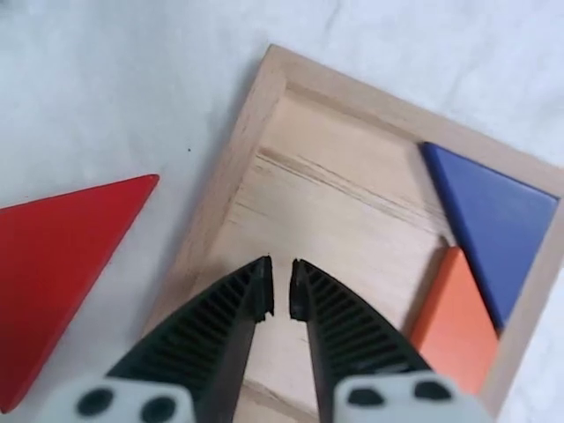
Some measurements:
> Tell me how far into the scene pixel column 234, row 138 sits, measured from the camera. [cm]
Looks like 13.5 centimetres.
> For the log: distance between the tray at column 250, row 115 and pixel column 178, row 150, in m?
approx 0.028 metres
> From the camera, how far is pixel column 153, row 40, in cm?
Roughly 13.7 centimetres.
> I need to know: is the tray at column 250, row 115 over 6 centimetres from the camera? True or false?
True
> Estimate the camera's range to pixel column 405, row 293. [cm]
Approximately 13.8 centimetres.
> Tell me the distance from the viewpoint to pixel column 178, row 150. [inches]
5.4 inches, roughly.
